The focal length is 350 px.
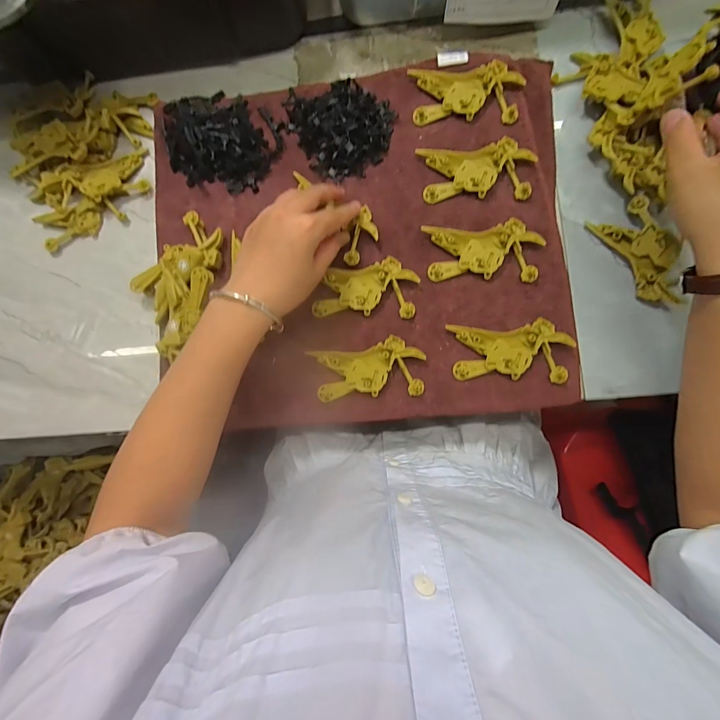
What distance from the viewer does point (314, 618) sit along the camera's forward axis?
0.175 m

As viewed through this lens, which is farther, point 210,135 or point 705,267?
point 210,135

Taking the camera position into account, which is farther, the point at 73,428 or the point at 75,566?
the point at 73,428

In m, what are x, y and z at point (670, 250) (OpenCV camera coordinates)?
(0.269, -0.095, 0.300)

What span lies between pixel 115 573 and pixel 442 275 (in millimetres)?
326

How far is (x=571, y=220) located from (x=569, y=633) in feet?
1.070

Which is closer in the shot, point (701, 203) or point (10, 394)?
point (701, 203)

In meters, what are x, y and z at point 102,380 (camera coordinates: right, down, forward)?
(-0.263, 0.021, 0.354)

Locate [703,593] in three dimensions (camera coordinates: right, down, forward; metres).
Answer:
(0.193, 0.131, 0.195)

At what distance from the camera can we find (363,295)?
0.323m

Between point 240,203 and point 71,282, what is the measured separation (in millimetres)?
199

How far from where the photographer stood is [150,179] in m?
0.361

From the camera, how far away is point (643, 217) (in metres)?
0.309

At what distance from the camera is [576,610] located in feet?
0.554

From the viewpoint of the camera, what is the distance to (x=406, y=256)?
0.331m

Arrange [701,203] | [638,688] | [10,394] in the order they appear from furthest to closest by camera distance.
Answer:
[10,394] > [701,203] > [638,688]

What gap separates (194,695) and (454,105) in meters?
0.464

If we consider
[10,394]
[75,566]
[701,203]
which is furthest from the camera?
[10,394]

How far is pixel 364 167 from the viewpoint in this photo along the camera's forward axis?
0.342 metres

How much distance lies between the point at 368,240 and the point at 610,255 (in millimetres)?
224

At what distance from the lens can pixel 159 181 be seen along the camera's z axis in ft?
1.172

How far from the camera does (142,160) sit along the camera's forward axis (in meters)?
0.365

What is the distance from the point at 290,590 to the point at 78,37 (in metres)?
0.514
